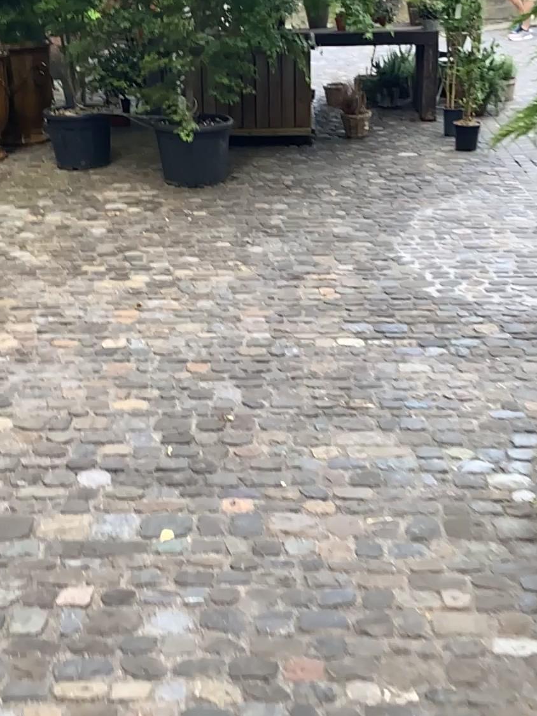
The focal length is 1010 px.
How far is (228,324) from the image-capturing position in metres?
4.17

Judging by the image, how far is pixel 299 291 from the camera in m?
4.54

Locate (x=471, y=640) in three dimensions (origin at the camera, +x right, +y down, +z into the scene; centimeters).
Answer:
(47, 65, 239)

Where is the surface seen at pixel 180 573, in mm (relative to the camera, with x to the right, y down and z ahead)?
(-224, 546, 2621)

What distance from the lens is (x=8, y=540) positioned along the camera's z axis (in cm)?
275

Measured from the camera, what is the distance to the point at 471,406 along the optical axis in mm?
3494

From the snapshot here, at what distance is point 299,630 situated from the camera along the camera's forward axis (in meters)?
2.42

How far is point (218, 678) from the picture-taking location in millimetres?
2265

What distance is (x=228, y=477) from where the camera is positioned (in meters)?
3.06

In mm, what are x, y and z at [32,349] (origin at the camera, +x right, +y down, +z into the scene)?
(-914, -36, 3947)

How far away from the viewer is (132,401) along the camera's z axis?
3528mm

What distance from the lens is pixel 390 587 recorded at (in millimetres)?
2574
